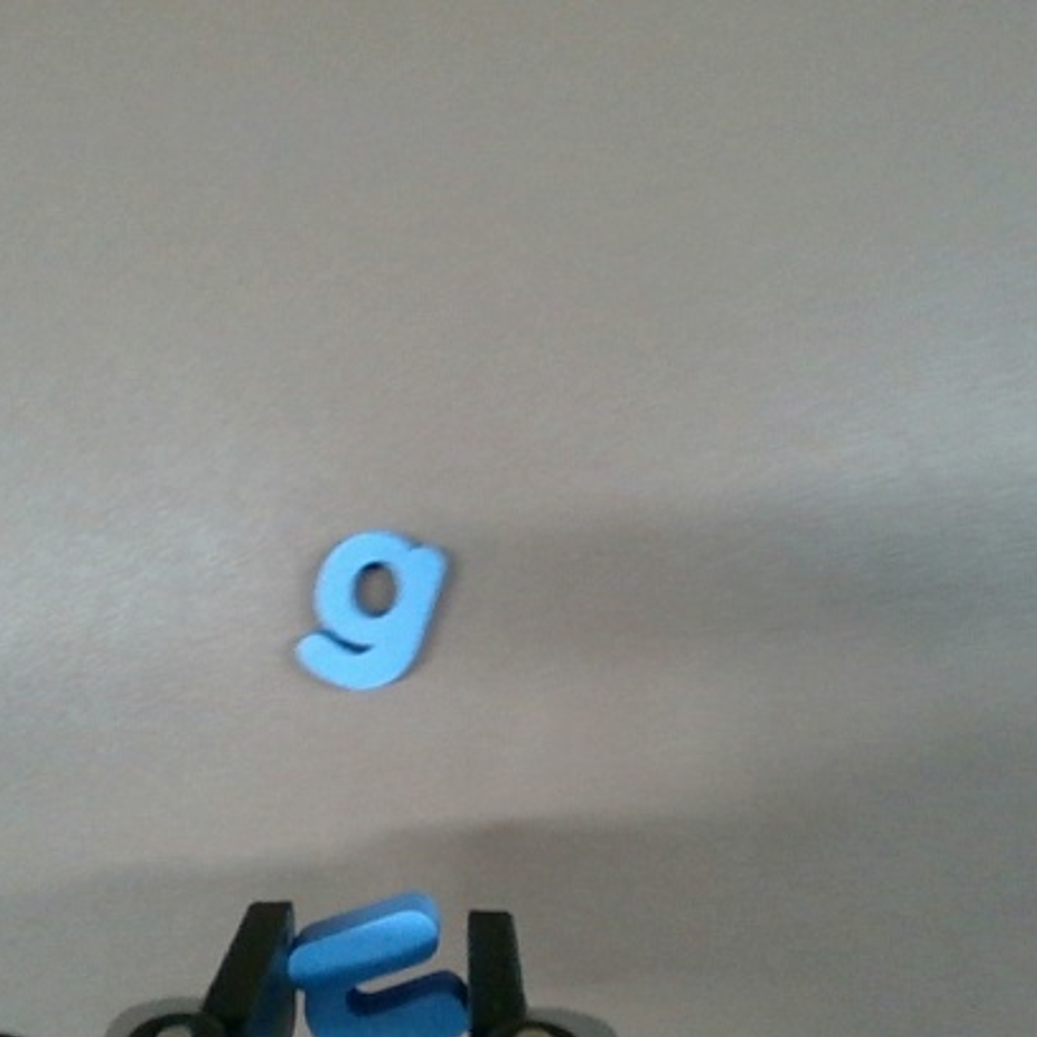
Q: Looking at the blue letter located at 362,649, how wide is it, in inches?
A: approx. 0.9 in
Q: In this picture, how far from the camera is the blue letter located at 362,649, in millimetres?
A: approx. 207 mm
